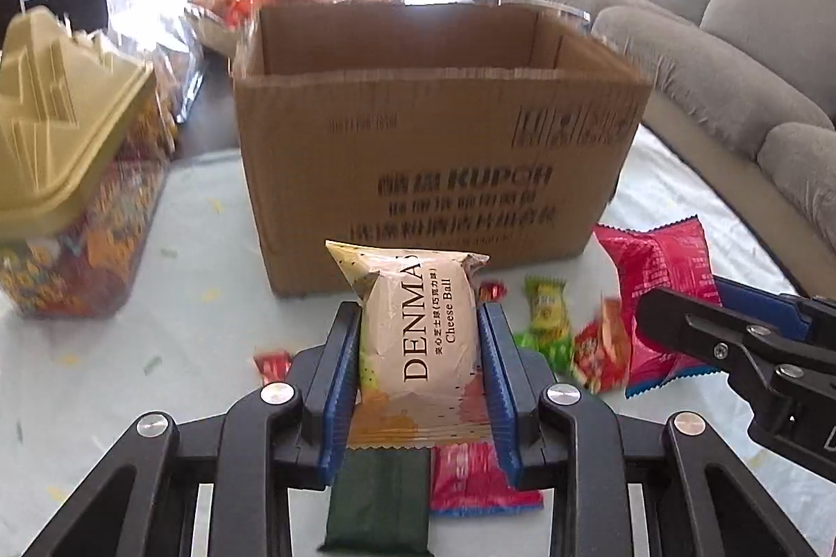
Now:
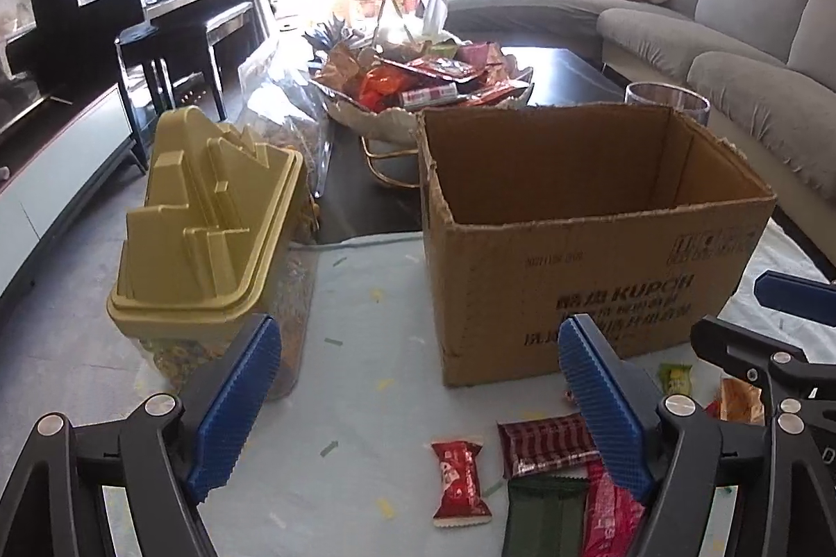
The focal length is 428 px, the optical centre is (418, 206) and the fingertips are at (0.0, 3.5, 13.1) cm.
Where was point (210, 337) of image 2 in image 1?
[31, 234]
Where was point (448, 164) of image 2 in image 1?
[283, 52]
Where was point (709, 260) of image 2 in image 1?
[570, 149]
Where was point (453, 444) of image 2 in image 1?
[273, 355]
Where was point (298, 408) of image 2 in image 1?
[127, 323]
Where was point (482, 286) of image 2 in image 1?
[282, 156]
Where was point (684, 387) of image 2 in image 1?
[556, 306]
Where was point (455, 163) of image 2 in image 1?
[291, 51]
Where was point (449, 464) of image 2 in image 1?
[267, 378]
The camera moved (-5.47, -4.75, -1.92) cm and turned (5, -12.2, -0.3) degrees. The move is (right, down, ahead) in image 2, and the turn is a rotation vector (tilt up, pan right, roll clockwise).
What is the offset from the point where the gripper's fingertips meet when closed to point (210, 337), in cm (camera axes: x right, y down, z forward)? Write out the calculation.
Same point in image 1: (31, 234)
Lens distortion: too large to triangulate
Estimated depth ≈ 22.7 cm
Right of the camera ≈ -12.5 cm
Down from the camera ≈ 7.9 cm
From the fingertips = (right, down, depth) − fingertips = (-12.5, 7.9, 22.7) − (0.0, 3.5, 13.1) = (-12.5, 4.4, 9.6) cm
Is that point where the fingertips would close? no
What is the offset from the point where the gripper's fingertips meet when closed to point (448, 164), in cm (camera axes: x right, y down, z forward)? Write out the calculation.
Same point in image 1: (283, 52)
Lens distortion: too large to triangulate
Estimated depth ≈ 33.8 cm
Right of the camera = (x − centre x) × depth ÷ focal length = (448 − 418) × 33.8 ÷ 428 = 2.4 cm
Down from the camera = (y − centre y) × depth ÷ focal length = (164 − 206) × 33.8 ÷ 428 = -3.3 cm
From the fingertips = (right, down, depth) − fingertips = (2.4, -3.3, 33.8) − (0.0, 3.5, 13.1) = (2.4, -6.8, 20.7) cm
Is that point where the fingertips would close? no
